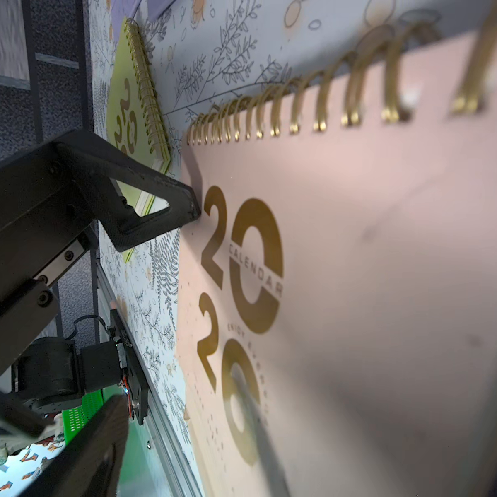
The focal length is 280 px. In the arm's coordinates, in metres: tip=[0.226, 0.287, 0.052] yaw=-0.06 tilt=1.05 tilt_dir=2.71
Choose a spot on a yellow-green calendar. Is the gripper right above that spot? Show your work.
Yellow-green calendar: pixel (135, 125)
Where the gripper would land: (280, 384)
Error right in the image ≈ -0.192 m
Error up in the image ≈ 0.133 m
Image right, in the arm's axes = (cos(yaw), sin(yaw)) = (cos(-0.06), sin(-0.06)) = (0.998, -0.060)
Image up, in the arm's axes = (-sin(yaw), cos(yaw)) = (0.060, 0.998)
Move = error right × image right + error up × image up = -0.192 × (0.998, -0.060) + 0.133 × (0.060, 0.998) = (-0.184, 0.144) m
Target = tip + move = (0.226, 0.287) + (-0.184, 0.144) = (0.042, 0.431) m
Length of the move = √((-0.184)² + 0.144²) = 0.234 m
Lined up (within 0.02 m)? 0.234 ≥ 0.02, so no
